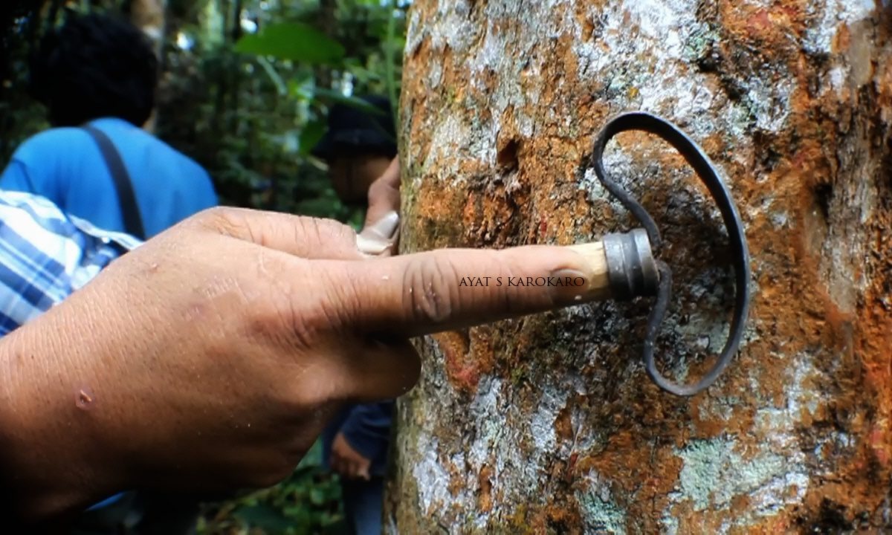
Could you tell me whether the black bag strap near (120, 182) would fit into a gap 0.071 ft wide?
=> nope
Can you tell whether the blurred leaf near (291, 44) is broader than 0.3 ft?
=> nope
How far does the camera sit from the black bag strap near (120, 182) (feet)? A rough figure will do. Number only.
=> 7
